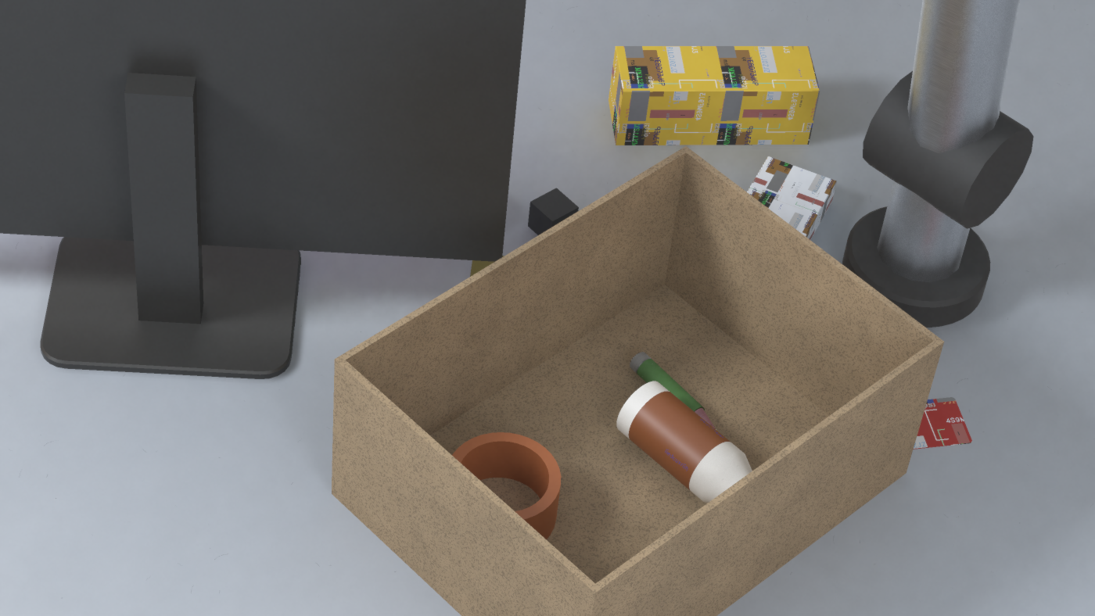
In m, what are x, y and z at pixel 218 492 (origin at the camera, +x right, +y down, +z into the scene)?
(-0.277, 0.155, 2.068)

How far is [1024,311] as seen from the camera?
229.0cm

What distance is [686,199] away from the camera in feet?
7.167

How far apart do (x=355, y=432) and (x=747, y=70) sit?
0.624 m

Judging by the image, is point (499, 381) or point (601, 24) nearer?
point (499, 381)

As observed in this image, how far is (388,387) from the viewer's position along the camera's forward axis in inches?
79.78

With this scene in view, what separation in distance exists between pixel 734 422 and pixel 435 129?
37.7cm

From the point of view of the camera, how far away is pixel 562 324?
7.146 ft

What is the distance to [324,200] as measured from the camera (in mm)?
2109

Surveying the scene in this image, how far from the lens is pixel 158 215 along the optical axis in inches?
82.12

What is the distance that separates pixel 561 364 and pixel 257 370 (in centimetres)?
26.9

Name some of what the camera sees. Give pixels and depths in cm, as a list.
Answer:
- cube (550, 210): 228.6 cm
- box (712, 95): 236.5 cm

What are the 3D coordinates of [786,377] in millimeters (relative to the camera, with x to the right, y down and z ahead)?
(214, 62, 2198)

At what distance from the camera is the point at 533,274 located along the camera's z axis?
208.7 cm

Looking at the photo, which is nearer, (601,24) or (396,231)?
(396,231)

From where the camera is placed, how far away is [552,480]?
6.690 ft

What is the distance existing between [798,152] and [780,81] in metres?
0.080

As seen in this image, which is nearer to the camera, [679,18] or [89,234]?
[89,234]
